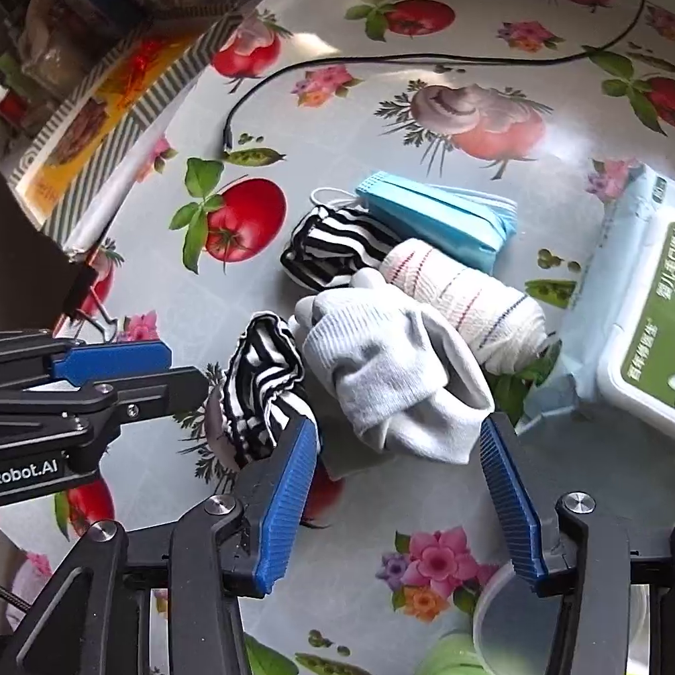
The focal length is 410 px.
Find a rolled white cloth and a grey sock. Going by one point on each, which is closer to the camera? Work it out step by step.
Rolled white cloth: pixel (463, 298), depth ≈ 17.9 cm
Grey sock: pixel (396, 378), depth ≈ 14.5 cm
Comparison: 14.5 < 17.9
Answer: grey sock
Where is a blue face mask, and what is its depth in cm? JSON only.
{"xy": [437, 211], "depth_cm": 20.2}
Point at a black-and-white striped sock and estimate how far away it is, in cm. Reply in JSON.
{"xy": [262, 385], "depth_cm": 17.3}
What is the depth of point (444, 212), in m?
0.201
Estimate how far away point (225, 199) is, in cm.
28.0
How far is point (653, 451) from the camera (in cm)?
13.2
